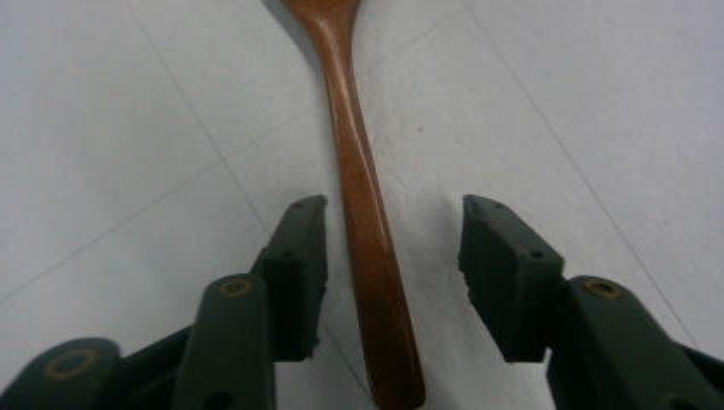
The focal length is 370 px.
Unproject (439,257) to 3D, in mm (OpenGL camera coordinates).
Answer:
(25, -17, -117)

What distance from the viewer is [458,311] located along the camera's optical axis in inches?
4.60

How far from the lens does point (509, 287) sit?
0.070 metres

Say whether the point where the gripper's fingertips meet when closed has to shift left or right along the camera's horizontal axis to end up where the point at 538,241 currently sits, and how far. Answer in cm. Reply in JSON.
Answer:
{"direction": "right", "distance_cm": 2.6}

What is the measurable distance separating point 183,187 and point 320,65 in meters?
0.058

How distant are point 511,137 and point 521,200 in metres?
0.020

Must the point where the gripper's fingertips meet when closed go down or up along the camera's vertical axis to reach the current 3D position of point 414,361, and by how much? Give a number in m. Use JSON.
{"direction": "down", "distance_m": 0.033}

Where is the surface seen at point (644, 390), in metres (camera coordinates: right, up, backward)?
(0.036, -0.024, -0.047)

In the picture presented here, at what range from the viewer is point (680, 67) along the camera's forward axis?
0.118 metres

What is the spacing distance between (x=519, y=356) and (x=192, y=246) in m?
0.098

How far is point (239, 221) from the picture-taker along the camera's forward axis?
4.64 inches

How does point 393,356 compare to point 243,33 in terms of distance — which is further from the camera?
point 243,33

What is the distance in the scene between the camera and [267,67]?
0.389 ft

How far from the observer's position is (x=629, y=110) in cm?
11.7

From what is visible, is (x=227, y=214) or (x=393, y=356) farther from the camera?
(x=227, y=214)

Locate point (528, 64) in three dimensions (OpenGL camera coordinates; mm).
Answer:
(53, 45, -118)

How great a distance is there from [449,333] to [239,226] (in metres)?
0.075

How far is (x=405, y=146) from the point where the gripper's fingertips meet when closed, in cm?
2.6

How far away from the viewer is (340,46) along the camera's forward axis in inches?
4.48

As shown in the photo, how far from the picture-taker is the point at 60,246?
0.389 ft

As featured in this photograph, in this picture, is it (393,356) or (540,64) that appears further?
(540,64)

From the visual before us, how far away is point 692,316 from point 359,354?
10.6 centimetres

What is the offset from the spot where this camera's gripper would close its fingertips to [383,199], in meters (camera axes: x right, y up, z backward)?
(-0.002, 0.008, -0.005)

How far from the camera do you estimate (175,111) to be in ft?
0.389

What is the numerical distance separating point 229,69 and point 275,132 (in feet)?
0.083
